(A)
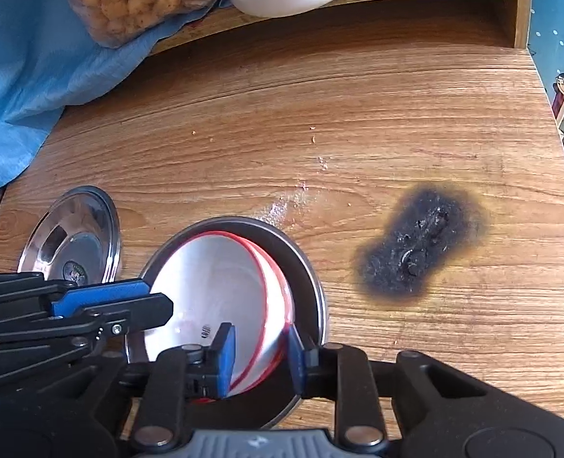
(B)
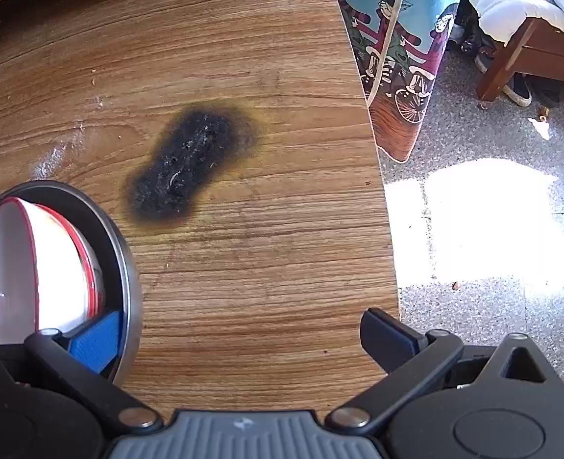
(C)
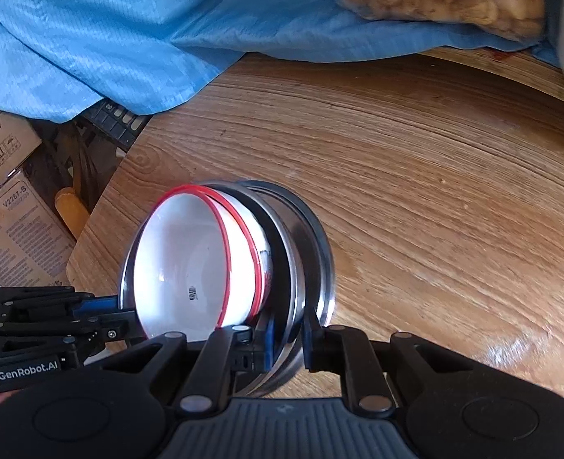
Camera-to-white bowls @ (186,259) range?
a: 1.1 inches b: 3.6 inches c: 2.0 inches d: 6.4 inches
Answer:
d
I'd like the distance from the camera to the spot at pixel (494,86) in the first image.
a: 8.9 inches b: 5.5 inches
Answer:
a
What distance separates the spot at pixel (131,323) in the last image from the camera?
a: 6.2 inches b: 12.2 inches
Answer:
a
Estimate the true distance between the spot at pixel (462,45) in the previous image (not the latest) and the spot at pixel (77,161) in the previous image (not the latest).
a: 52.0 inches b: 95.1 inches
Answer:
a
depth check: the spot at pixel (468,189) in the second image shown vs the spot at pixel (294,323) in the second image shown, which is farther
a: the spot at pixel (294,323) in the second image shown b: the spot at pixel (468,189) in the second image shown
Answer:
b
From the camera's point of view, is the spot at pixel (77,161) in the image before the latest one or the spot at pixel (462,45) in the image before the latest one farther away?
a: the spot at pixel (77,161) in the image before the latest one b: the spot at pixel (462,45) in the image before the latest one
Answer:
b
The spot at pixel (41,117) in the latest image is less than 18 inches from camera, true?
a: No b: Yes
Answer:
b
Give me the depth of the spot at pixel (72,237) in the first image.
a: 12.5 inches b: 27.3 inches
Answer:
a
